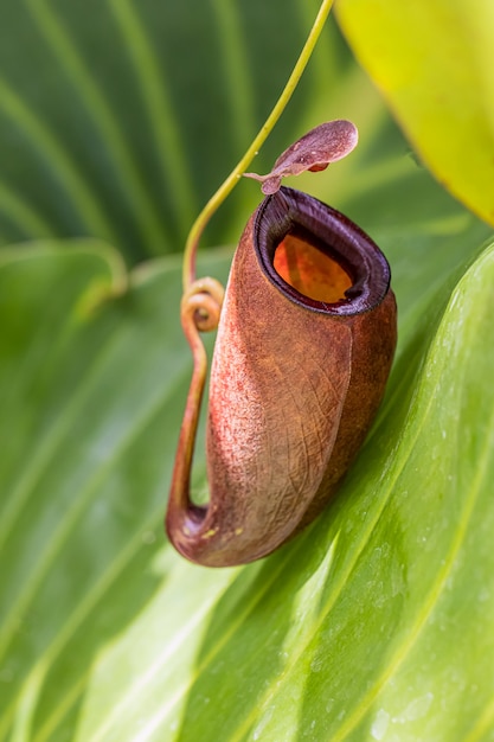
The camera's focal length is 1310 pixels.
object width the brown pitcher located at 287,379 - 4.7 cm
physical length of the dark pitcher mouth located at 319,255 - 4.3 cm
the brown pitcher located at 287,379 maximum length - 10.2 cm
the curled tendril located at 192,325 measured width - 0.4 cm
